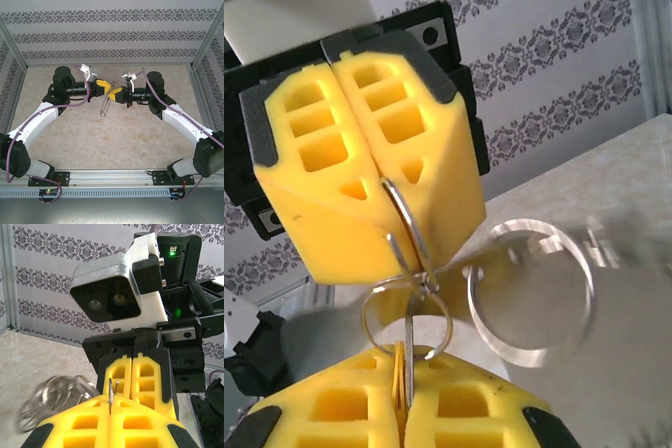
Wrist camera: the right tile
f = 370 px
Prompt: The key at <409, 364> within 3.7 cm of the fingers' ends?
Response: yep

